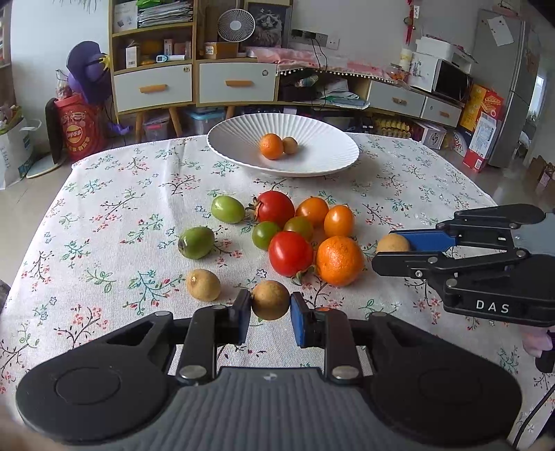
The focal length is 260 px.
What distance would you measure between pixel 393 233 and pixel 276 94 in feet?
3.696

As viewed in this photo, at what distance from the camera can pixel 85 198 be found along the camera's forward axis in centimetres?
27.0

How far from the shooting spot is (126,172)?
0.317 metres

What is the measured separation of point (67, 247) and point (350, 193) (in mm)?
337

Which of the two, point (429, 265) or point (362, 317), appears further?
point (362, 317)

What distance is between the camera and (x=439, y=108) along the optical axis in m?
1.303

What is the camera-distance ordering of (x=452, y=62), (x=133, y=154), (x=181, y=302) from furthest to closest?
(x=452, y=62)
(x=133, y=154)
(x=181, y=302)

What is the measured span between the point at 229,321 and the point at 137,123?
1.220 metres

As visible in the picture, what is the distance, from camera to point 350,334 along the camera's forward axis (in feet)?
0.267

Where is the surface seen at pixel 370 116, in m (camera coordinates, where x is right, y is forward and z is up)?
(0.584, 1.294, 0.699)

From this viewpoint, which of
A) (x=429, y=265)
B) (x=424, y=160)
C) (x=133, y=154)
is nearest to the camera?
(x=429, y=265)

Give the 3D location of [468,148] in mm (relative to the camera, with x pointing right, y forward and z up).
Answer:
(1458, 1396, 650)

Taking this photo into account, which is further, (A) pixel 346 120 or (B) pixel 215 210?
(A) pixel 346 120

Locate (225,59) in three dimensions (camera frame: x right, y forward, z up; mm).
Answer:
(-188, 902, 755)

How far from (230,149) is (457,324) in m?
0.329

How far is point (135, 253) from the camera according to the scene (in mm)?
216

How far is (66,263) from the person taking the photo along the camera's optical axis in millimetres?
196

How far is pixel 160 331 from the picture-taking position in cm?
7.9

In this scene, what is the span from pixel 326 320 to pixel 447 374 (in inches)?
2.11

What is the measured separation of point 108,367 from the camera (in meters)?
0.053

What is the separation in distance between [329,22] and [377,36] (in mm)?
341

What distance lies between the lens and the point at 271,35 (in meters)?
1.053

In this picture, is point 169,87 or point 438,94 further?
point 438,94
